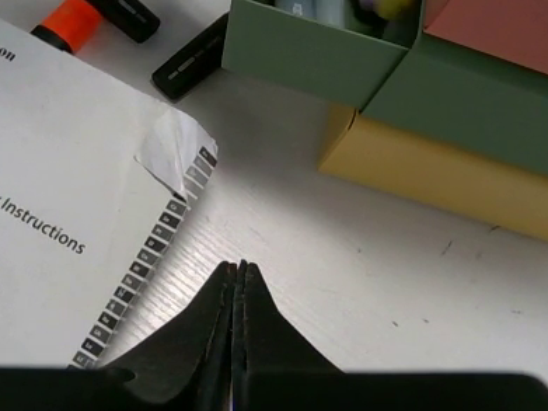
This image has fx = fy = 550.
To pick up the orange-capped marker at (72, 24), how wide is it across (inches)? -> About 1.1 inches across.
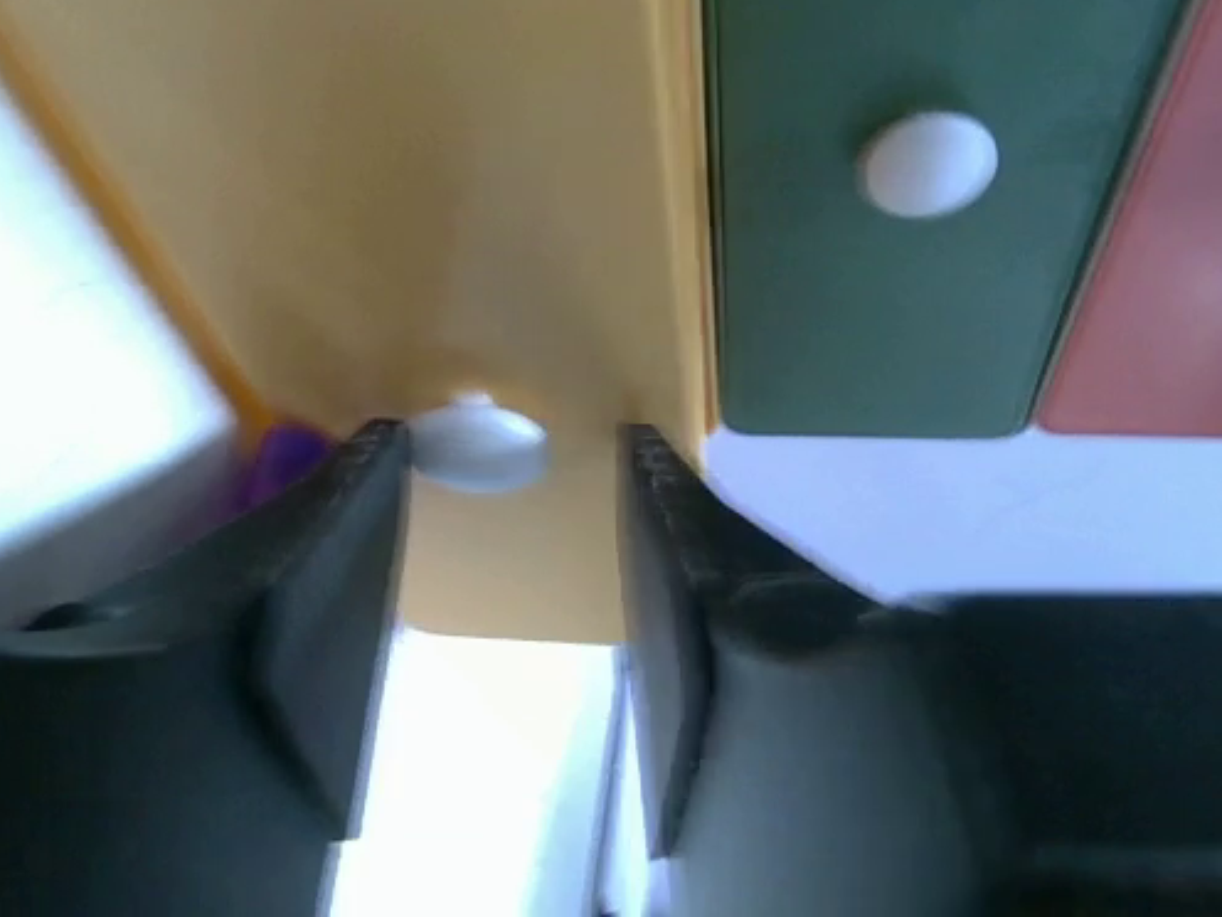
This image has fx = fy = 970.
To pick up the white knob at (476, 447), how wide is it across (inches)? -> About 0.8 inches across.
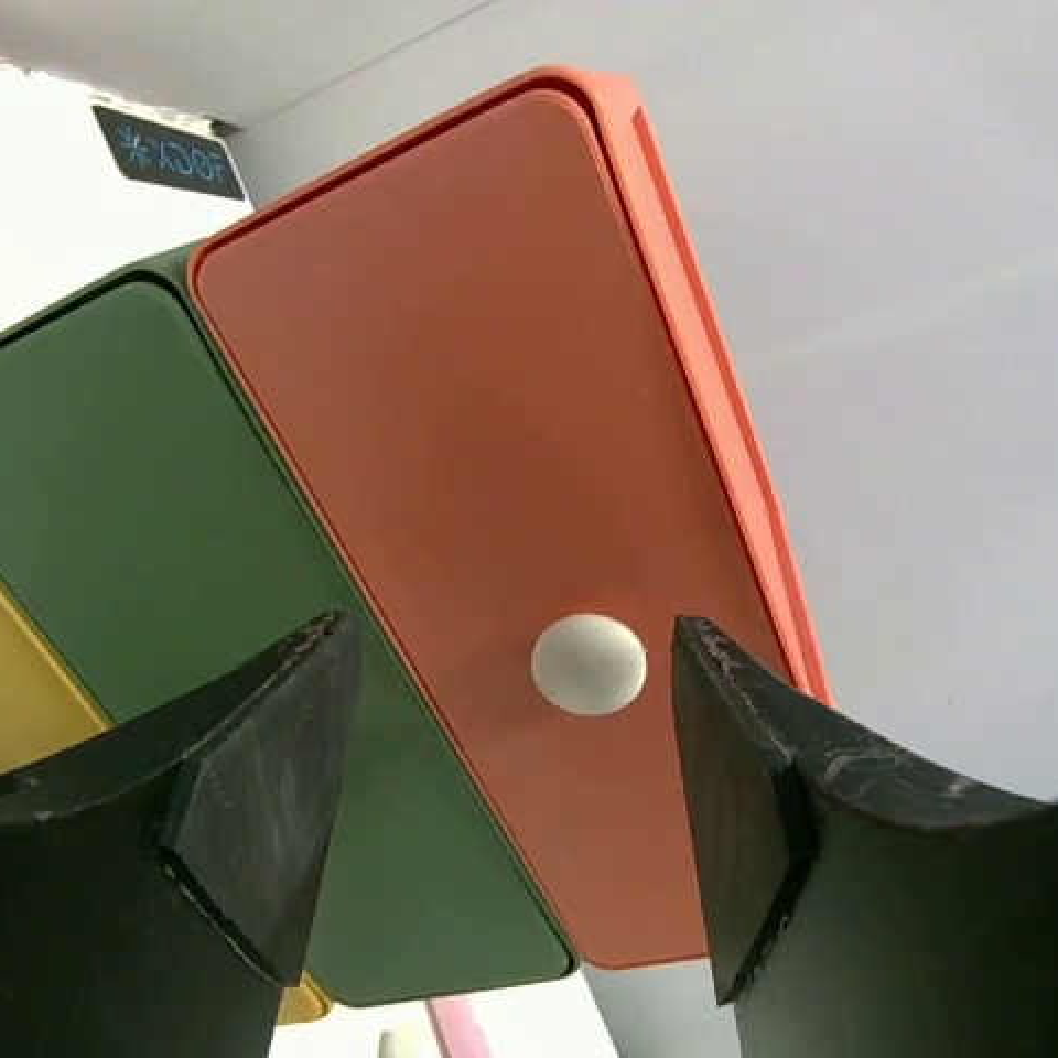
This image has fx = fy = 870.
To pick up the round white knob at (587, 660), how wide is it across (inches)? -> About 0.8 inches across.
